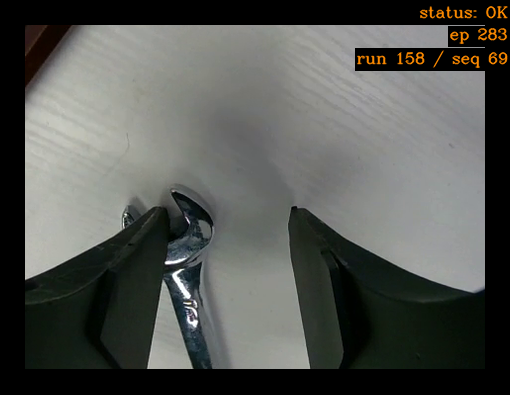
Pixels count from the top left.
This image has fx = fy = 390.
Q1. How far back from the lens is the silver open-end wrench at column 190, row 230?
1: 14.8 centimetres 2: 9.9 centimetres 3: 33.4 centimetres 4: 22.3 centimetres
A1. 1

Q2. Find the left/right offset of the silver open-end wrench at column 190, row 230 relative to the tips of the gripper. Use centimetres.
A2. left 1.4 centimetres

